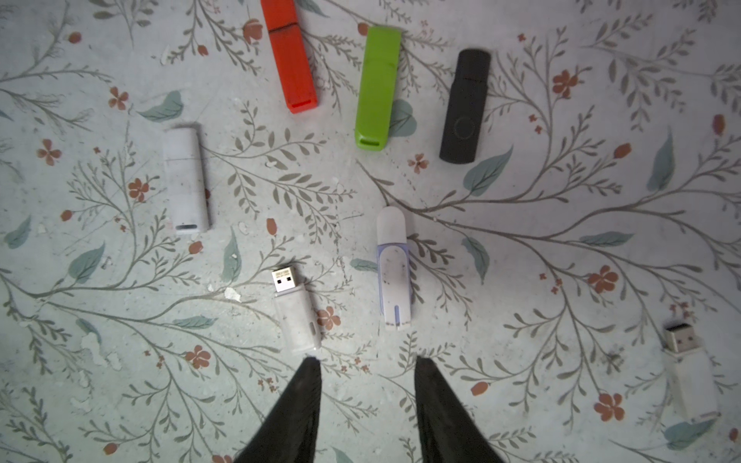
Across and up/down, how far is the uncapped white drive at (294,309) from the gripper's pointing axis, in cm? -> left 4.4 cm, down 2.1 cm
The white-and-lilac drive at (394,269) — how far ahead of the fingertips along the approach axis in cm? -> 5.9 cm
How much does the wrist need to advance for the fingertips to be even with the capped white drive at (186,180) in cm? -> 8.4 cm
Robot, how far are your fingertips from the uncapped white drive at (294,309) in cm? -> 7.3 cm
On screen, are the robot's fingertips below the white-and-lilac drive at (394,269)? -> yes
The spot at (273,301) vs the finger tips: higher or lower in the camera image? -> higher
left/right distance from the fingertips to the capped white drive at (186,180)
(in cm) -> left 10.8 cm
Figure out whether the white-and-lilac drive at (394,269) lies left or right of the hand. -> right
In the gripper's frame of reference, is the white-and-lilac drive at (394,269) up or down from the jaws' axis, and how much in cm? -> up 0.2 cm
